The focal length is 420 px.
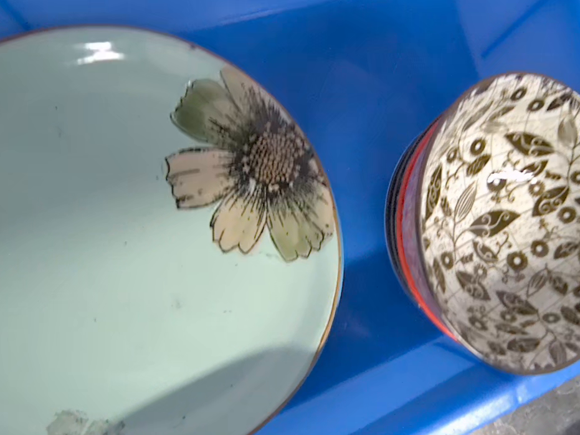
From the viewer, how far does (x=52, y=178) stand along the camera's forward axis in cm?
22.7

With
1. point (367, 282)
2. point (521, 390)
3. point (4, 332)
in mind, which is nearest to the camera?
point (521, 390)

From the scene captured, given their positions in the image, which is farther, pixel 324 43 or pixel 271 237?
pixel 324 43

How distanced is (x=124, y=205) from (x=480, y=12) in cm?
23.5

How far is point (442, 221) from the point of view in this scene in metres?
0.201

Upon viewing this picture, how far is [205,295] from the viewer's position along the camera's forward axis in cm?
22.8

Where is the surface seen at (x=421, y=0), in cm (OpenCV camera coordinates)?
(9.0, -13.4, 28.2)

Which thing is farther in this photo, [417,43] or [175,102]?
[417,43]

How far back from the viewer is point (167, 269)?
229 mm

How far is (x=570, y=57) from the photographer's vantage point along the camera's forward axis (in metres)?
0.201

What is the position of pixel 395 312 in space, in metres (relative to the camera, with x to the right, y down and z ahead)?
(0.070, 0.058, 0.260)

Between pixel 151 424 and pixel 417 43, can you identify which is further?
pixel 417 43

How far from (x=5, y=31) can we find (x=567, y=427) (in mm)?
398

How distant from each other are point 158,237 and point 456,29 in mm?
226

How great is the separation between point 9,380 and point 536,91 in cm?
26.1

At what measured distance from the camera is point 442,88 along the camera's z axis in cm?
27.7

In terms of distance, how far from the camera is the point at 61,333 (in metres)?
0.220

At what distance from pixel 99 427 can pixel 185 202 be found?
108 mm

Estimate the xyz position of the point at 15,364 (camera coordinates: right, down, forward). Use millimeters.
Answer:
(-120, 63, 214)

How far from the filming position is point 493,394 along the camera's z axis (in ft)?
0.547

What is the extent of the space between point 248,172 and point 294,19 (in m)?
0.103

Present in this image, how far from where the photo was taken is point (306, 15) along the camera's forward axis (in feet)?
0.908

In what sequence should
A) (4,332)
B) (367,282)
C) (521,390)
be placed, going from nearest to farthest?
1. (521,390)
2. (4,332)
3. (367,282)
